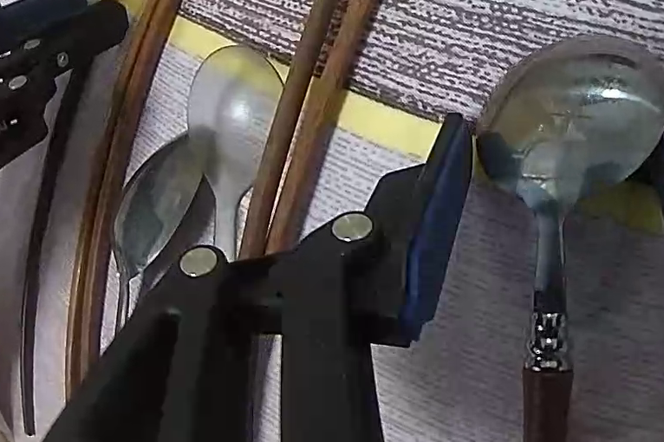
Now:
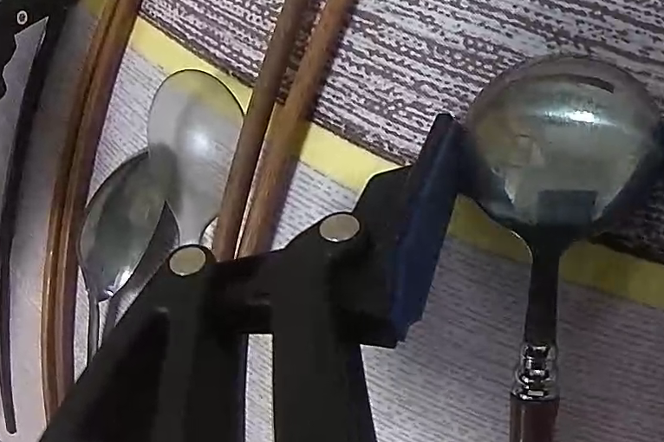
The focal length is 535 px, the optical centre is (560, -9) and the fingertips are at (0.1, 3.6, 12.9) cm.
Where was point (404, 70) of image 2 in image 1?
[435, 36]
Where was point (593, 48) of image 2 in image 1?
[610, 1]
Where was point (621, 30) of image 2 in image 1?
out of view
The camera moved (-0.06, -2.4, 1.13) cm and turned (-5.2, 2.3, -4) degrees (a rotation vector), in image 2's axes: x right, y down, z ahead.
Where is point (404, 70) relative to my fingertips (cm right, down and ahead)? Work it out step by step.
Same point in image 1: (435, 36)
Lens distortion: small
Without the rotation = (435, 36) rotated by (5.2, -2.3, 4) degrees = (411, -22)
Shift in y = -22 - 70 = -92 px
Pixels from centre = -22 - (-9) = -13 px
Depth = (focal length × move down - pixels from centre × move ahead) / shift = (535 × (-2.4) - (-13) × 1.13) / (-92) = (-1284 - (-14.69)) / (-92) = -1269.31 / (-92) = 13.8 cm
Right of the camera ≈ -4.2 cm
Down from the camera ≈ 2.1 cm
From the fingertips = (right, down, depth) - fingertips = (-4.2, 2.1, 13.8) - (0.1, 3.6, 12.9) = (-4.3, -1.5, 0.9) cm
If I closed now, would that point be between the fingertips? maybe
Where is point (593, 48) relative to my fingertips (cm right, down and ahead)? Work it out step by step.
Same point in image 1: (610, 1)
Lens distortion: small
Without the rotation = (610, 1) rotated by (5.2, -2.3, 4) degrees = (589, -45)
Shift in y = -45 - 48 = -93 px
Pixels from centre = -45 - (-9) = -36 px
Depth = (focal length × move down - pixels from centre × move ahead) / shift = (535 × (-2.4) - (-36) × 1.13) / (-93) = (-1284 - (-40.68)) / (-93) = -1243.32 / (-93) = 13.4 cm
Right of the camera = (x - centre x) × depth / focal length = (593 - 560) × 13.4 / 535 = 0.8 cm
Down from the camera = (y - centre y) × depth / focal length = (48 - (-9)) × 13.4 / 535 = 1.4 cm
From the fingertips = (right, down, depth) - fingertips = (0.8, 1.4, 13.4) - (0.1, 3.6, 12.9) = (0.7, -2.2, 0.5) cm
If I closed now, would that point be between the fingertips? no
